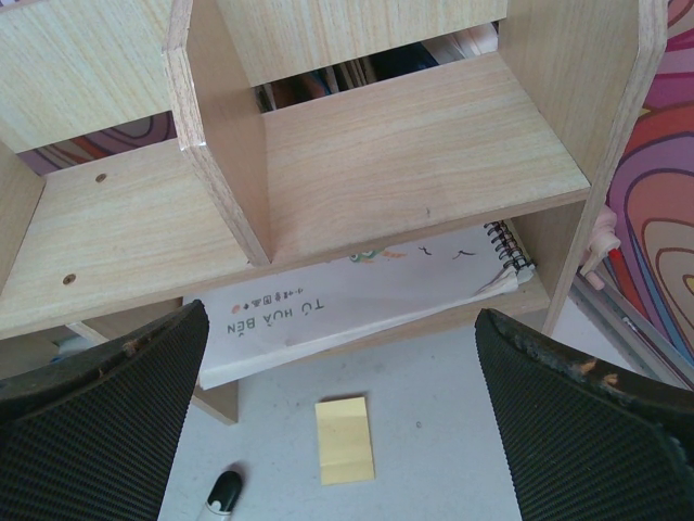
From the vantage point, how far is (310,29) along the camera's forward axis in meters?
0.28

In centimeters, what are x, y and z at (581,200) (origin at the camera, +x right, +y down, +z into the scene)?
(13.3, -3.7, 24.0)

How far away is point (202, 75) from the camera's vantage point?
7.45 inches

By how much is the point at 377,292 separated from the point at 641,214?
10.38 inches

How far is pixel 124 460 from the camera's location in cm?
9.5

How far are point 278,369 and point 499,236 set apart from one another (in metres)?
0.28

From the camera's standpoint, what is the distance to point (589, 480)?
0.08m

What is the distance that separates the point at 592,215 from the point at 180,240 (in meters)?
0.25

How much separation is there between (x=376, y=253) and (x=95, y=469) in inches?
11.76

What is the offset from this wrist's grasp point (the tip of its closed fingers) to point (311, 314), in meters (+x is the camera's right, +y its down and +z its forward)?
(-0.026, 0.023, 0.201)

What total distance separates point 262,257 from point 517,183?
14.9 cm

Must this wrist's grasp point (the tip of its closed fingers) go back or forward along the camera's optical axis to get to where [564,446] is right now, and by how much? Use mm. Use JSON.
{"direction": "back", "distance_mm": 59}

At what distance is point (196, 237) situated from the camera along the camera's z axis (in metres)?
0.27

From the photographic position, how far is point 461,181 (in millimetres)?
251

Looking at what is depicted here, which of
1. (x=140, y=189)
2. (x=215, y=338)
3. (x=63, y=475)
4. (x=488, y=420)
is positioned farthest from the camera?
(x=488, y=420)

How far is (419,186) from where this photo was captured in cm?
25.6

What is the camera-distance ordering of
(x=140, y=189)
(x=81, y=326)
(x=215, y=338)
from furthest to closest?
(x=215, y=338) → (x=140, y=189) → (x=81, y=326)

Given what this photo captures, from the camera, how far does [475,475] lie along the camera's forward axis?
386mm

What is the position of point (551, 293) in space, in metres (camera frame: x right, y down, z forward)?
(0.157, 0.022, 0.327)

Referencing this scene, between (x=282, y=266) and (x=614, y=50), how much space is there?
19.2cm

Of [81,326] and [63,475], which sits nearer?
[63,475]

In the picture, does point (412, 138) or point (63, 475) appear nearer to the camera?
point (63, 475)

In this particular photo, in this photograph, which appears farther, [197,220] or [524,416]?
[197,220]

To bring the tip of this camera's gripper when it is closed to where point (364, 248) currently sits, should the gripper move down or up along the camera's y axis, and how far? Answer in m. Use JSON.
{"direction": "up", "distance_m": 0.027}

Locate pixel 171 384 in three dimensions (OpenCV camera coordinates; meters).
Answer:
(-0.049, 0.033, 0.120)

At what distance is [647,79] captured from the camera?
183 mm

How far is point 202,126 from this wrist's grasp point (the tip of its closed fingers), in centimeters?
9.6
